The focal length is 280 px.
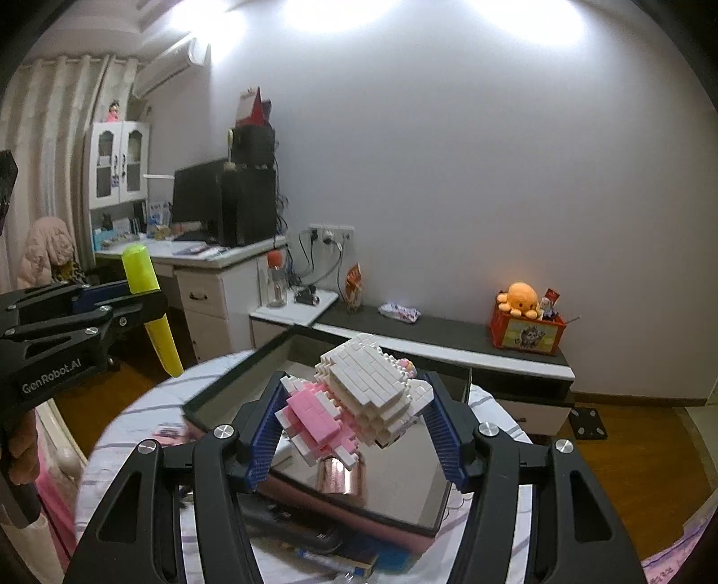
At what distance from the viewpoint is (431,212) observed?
3.803 feet

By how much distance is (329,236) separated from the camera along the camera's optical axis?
1.348m

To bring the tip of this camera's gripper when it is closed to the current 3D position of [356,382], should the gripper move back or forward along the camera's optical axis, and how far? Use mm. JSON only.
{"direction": "back", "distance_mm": 39}

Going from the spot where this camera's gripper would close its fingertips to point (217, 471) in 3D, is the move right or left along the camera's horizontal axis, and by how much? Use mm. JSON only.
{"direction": "left", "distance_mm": 35}

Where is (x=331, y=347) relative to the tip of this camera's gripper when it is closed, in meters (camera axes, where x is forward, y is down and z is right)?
(0.280, 0.021, -0.034)

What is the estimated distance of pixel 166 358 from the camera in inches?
6.42

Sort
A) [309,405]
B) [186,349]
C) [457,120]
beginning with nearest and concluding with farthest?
[309,405] → [457,120] → [186,349]

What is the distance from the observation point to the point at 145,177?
159.6 cm

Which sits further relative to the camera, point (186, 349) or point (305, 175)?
point (186, 349)

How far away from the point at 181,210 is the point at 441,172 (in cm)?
148.1

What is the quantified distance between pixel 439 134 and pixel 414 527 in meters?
1.303

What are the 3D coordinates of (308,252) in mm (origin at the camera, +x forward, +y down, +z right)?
(1417, -290, -238)

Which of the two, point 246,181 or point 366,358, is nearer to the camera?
point 366,358

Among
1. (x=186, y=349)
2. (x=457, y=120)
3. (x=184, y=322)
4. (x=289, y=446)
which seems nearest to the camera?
(x=289, y=446)

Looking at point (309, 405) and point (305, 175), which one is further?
point (305, 175)

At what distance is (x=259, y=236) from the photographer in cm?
124.5

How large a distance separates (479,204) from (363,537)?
48.71 inches

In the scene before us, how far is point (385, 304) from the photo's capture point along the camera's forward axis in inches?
55.01

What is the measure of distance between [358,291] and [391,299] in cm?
17.6

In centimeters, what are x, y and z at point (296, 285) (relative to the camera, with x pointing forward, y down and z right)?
(147.5, -12.3, -30.9)

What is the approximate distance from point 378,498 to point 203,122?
2042 mm

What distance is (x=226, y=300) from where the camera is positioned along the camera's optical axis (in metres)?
1.046

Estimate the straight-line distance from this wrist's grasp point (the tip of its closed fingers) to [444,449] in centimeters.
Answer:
6.0

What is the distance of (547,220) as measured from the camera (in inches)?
38.86

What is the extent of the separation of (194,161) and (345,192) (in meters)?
1.143

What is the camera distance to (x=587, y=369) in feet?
3.721

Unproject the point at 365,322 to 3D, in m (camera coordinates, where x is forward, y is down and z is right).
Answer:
(1.236, 0.064, 0.055)
